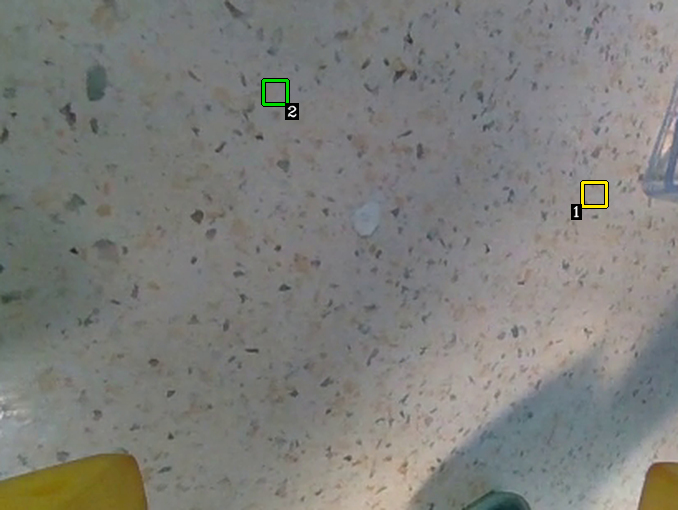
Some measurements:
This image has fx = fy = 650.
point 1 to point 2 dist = 11.4 centimeters.
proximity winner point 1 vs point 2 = Point 2.
